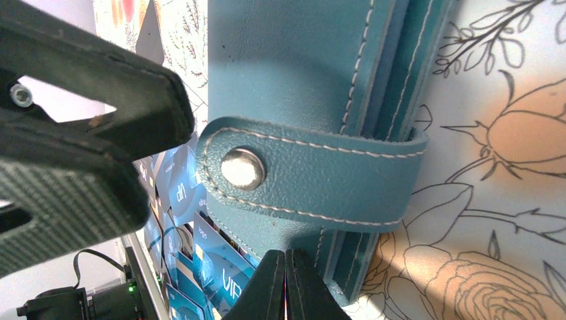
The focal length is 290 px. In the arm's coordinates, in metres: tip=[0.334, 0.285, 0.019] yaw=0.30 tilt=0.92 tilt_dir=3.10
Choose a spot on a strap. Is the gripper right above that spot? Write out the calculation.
Strap: pixel (314, 176)
Going straight down, the gripper lands at: (317, 252)
Offset right in the image ≈ 0.027 m
Offset up in the image ≈ 0.038 m
Image right, in the arm's axes = (cos(yaw), sin(yaw)) = (cos(0.30), sin(0.30)) = (0.955, 0.296)
Image up, in the arm's axes = (-sin(yaw), cos(yaw)) = (-0.296, 0.955)
Move = offset right × image right + offset up × image up = 0.027 × (0.955, 0.296) + 0.038 × (-0.296, 0.955) = (0.015, 0.044) m
Goal = tip + move = (0.334, 0.285) + (0.015, 0.044) = (0.349, 0.329) m
Length of the move = √(0.015² + 0.044²) = 0.046 m
Lined up (within 0.02 m)? 0.046 ≥ 0.02, so no
